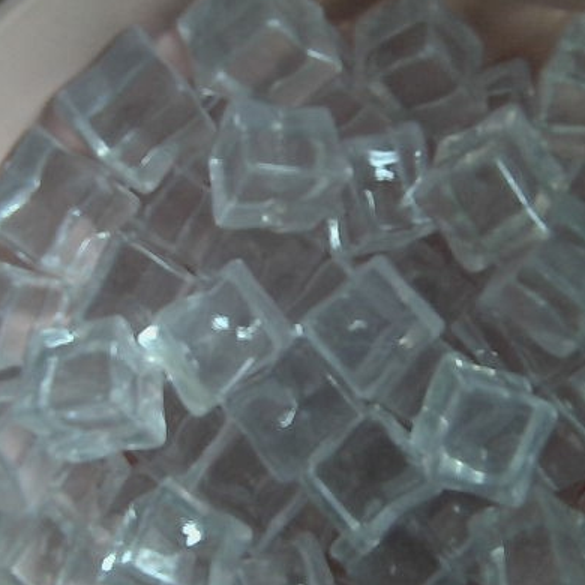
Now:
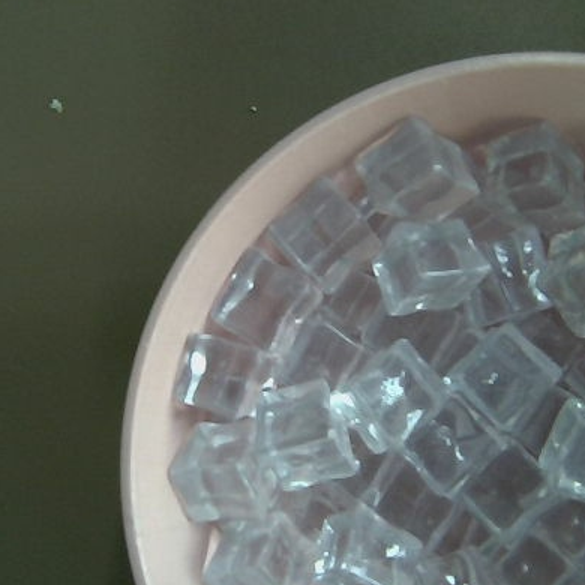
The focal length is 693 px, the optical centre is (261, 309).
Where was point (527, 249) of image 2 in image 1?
[413, 162]
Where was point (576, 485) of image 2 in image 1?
[459, 466]
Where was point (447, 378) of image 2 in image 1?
[299, 325]
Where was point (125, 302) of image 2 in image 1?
out of view
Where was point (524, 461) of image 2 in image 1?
[393, 437]
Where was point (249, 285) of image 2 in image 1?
[34, 183]
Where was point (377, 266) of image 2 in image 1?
[212, 165]
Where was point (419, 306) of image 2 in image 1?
[262, 220]
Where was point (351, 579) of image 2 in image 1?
[157, 581]
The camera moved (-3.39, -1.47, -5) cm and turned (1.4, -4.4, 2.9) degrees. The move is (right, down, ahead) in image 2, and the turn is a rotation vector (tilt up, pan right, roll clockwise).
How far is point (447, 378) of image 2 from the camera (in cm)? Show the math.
Same point in image 1: (299, 325)
Lens distortion: small
Corrected for the turn = (299, 325) rotated by (-1.4, 4.4, -2.9) degrees = (354, 339)
Shift in x = 354 − 447 = -93 px
Pixels from centre = 354 − 261 = 93 px
Depth = (focal length × move right − pixels from centre × move ahead) ÷ shift = (693 × (-3.39) − 93 × (-5)) ÷ (-93) = (-2349.27 − (-465)) ÷ (-93) = -1884.27 ÷ (-93) = 20.3 cm
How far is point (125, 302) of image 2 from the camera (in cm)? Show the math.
Same point in image 1: out of view, so can't triangulate
Estimated depth ≈ 28.0 cm
